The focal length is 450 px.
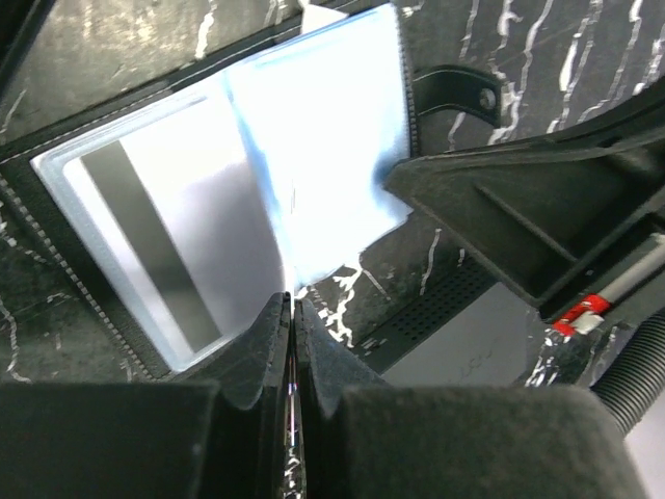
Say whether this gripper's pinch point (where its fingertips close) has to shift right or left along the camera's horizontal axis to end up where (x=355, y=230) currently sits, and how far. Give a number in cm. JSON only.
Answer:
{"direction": "right", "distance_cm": 2.4}

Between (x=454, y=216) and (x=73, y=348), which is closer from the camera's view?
(x=73, y=348)

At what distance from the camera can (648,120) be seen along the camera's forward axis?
16.2 centimetres

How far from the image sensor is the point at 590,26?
0.273 m

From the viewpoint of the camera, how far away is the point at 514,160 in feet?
0.577

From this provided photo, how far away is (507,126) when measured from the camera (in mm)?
258

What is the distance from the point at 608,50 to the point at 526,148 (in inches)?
6.75

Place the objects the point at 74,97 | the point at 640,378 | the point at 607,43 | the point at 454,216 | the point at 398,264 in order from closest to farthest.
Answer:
the point at 74,97
the point at 454,216
the point at 398,264
the point at 607,43
the point at 640,378

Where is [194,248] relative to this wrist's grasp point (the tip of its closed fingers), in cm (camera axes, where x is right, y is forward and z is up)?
(-3.5, 0.8, 1.9)

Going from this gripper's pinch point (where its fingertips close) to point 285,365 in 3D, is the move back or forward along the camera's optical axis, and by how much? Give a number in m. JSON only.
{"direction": "back", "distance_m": 0.051}

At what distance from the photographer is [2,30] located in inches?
3.54

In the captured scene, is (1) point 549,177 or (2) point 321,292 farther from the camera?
(2) point 321,292

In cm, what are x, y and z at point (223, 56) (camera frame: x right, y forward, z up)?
(-3.7, 14.9, 6.5)

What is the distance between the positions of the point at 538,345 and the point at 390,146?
0.269 m

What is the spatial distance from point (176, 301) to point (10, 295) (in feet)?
0.171

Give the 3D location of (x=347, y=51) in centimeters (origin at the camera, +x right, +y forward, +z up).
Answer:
(0.5, 16.7, 7.3)

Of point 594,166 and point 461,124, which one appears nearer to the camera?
point 594,166

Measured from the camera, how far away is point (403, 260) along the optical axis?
0.243 meters

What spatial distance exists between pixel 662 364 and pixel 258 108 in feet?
1.603

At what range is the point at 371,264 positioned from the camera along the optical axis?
23.0 cm

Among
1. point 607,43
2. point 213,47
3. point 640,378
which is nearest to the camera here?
point 213,47

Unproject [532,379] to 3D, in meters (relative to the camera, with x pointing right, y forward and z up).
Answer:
(0.173, 0.400, -0.113)

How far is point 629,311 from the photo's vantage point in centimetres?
16.7

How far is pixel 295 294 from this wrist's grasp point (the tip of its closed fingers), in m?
0.044

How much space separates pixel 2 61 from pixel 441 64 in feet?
0.548

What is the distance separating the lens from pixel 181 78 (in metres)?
0.143

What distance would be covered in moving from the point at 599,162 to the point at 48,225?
18.9cm
